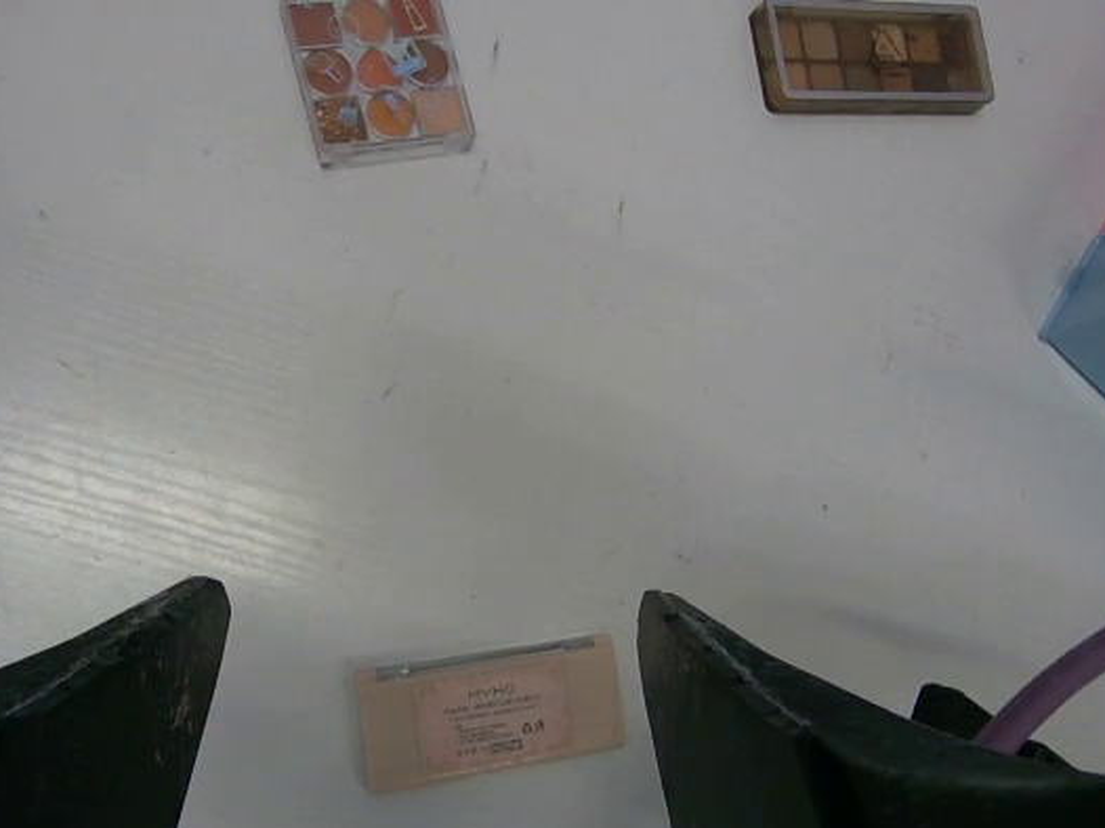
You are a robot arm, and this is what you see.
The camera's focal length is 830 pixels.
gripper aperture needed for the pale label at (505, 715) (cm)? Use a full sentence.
The real-world width of the pale label at (505, 715) is close to 3.6 cm.

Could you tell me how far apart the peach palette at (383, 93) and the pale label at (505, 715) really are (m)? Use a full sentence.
The peach palette at (383, 93) and the pale label at (505, 715) are 0.253 m apart.

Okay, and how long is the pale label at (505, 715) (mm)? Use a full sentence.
Measured end to end, the pale label at (505, 715) is approximately 59 mm.

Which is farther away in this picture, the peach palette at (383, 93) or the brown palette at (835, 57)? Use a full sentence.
Depth comparison of the peach palette at (383, 93) and the brown palette at (835, 57): the farther is the brown palette.

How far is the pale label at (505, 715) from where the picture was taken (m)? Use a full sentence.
The distance from the camera to the pale label at (505, 715) is 0.317 m.

